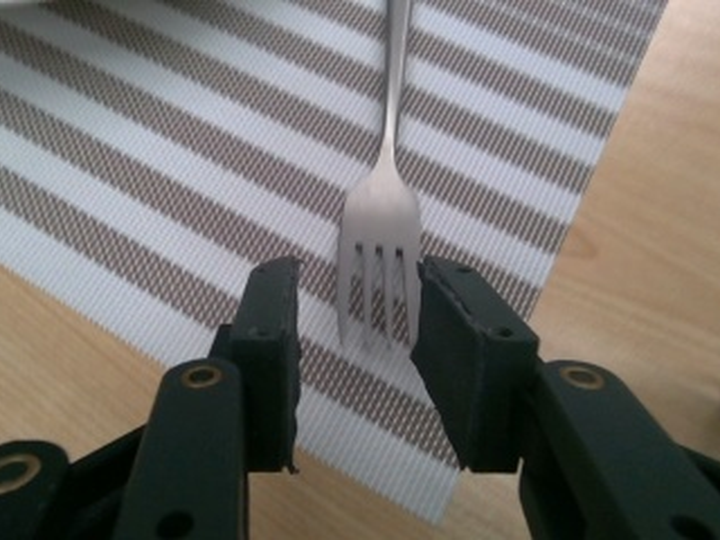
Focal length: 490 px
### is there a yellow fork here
no

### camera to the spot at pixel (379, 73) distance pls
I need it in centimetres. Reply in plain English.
Estimated at 16.7 cm.

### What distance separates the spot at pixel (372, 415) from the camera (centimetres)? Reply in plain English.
Its depth is about 13.3 cm.

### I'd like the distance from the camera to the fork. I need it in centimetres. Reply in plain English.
Looks like 15.0 cm.

